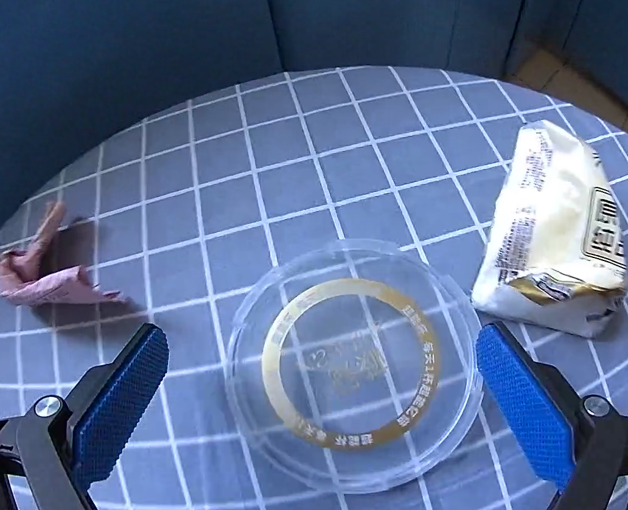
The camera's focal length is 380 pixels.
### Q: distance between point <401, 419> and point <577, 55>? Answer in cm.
138.1 centimetres

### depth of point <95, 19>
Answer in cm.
19.5 centimetres

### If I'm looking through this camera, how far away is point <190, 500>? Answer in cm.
10.8 centimetres

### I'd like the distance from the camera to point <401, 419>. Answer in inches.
4.5 inches

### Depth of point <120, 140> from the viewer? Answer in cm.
17.6 centimetres

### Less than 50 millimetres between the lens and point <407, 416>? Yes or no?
No

